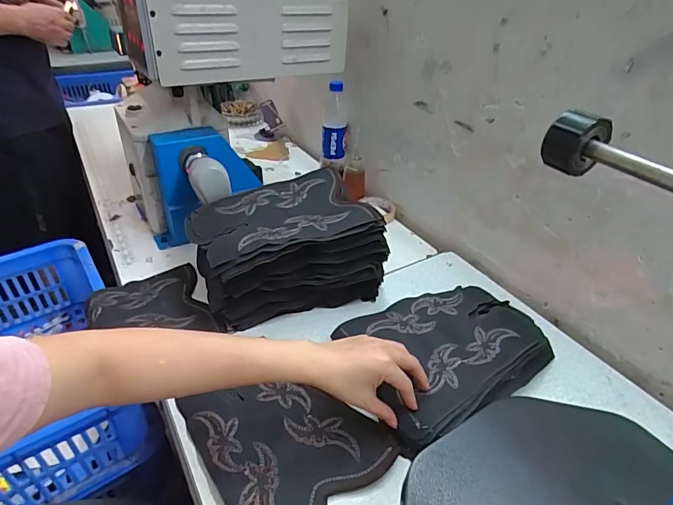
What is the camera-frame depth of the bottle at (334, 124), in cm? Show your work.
Opposite edges: (338, 79), (331, 166)
True size across the view ~ 19.8 cm
Size in pixels = sqrt((338 - 331)**2 + (166 - 79)**2) = 87 px
Focal length ~ 420 px
Depth = focal length * true size / size in pixels = 420 * 19.8 / 87 = 95.6 cm
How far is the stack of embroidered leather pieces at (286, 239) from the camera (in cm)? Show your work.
Opposite edges: (201, 276), (384, 221)
True size across the view ~ 30.0 cm
Size in pixels = sqrt((384 - 201)**2 + (276 - 221)**2) = 191 px
Depth = focal length * true size / size in pixels = 420 * 30.0 / 191 = 66.0 cm
